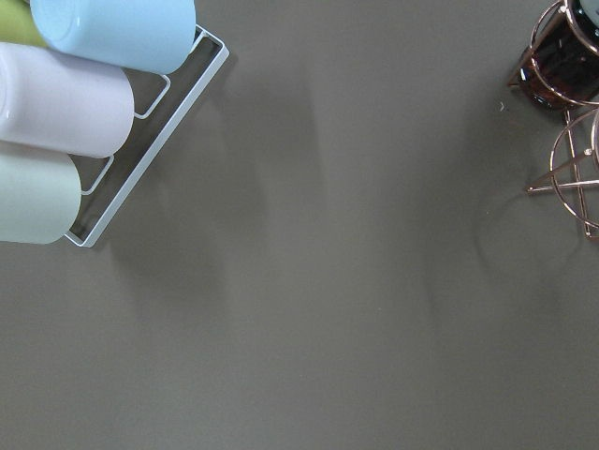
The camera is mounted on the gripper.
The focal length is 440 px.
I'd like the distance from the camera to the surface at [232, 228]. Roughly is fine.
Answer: 0.39 m
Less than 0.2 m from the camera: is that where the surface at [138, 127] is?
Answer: no
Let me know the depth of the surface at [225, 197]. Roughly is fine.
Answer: 0.40 m
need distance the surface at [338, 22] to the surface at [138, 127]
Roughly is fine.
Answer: 0.21 m
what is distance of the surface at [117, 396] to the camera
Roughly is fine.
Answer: 0.40 m
